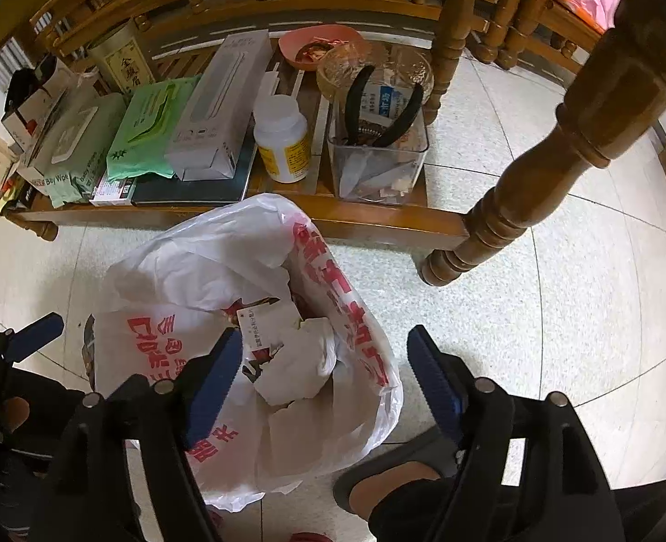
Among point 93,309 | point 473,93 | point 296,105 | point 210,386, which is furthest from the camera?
point 473,93

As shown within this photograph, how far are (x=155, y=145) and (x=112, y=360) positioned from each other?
220mm

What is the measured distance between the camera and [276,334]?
33.7 cm

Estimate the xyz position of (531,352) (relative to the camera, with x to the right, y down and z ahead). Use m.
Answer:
(0.354, 0.148, 0.391)

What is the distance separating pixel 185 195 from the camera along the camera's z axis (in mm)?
256

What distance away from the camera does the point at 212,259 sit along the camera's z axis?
9.17 inches

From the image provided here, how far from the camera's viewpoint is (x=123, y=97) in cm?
26.2

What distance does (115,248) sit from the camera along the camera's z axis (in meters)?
0.44

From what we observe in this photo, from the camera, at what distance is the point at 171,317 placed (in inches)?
10.85

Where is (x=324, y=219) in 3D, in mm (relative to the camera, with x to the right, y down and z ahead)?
(-8, -49, 265)

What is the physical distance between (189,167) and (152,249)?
0.09 m

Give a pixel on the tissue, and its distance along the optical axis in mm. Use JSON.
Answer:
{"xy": [300, 363], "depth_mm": 303}

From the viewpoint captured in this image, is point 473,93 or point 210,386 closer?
point 210,386

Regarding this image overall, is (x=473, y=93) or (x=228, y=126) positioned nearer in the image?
(x=228, y=126)

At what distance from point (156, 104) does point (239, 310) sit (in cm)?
28.3

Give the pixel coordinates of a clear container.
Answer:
(379,163)

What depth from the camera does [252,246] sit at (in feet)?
0.79

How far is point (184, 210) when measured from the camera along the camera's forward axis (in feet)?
0.87

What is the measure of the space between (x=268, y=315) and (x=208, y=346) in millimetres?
91
